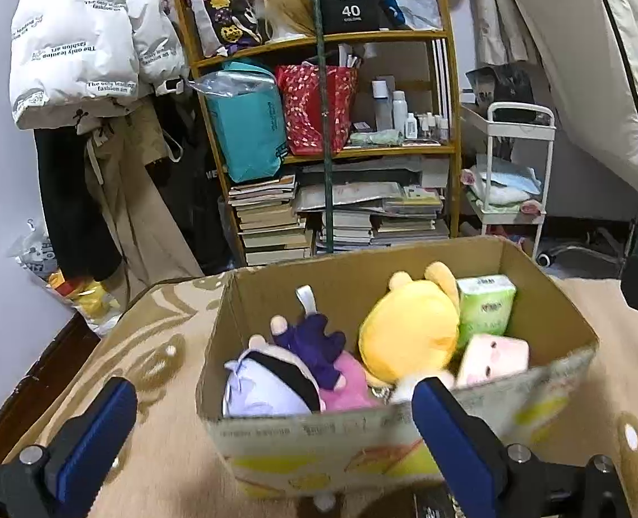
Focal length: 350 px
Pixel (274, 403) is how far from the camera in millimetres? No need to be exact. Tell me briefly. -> The distance from the camera to pixel (274, 403) is 189 millimeters.
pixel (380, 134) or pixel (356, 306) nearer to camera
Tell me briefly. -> Out of pixel (380, 134) and pixel (356, 306), closest to the camera is pixel (356, 306).
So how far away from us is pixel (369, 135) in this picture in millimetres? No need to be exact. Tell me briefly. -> Looking through the camera, pixel (369, 135) is about 928 millimeters away.
